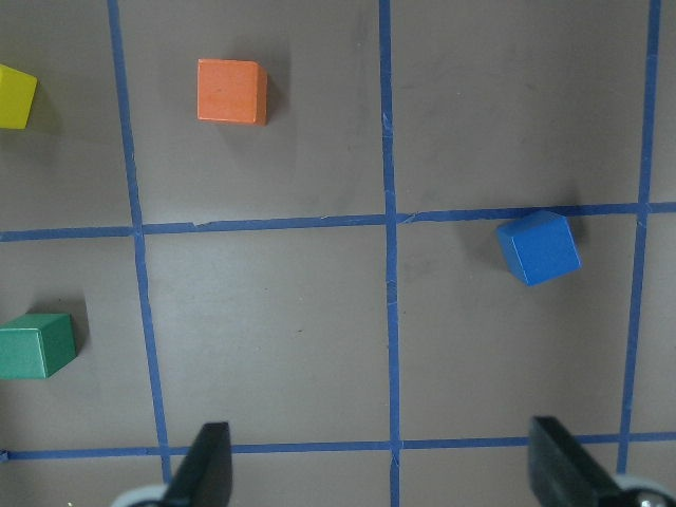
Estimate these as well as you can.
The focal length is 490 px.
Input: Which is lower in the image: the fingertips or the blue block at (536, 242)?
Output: the fingertips
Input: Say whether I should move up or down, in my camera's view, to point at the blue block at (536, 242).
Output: up
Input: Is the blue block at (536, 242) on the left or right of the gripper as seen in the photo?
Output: right
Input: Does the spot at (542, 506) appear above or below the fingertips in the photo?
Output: below
